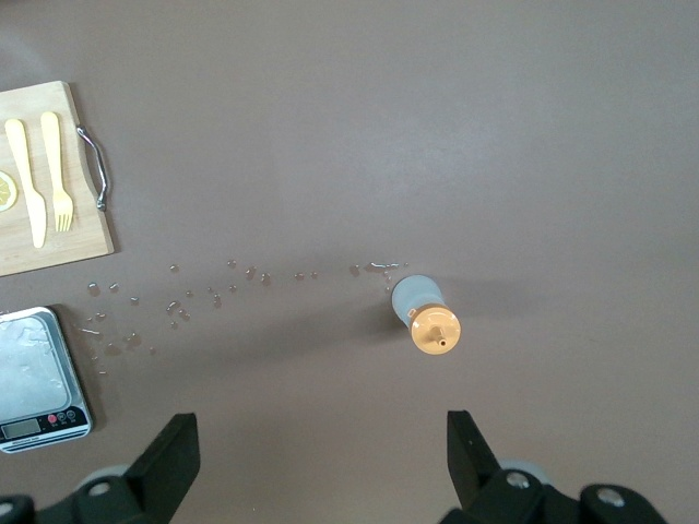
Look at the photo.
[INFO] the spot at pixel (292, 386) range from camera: 63.2cm
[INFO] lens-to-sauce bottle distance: 45.0cm
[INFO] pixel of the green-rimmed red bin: can't see any green-rimmed red bin
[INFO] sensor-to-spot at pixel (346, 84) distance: 57.2cm
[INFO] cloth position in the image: no cloth in view
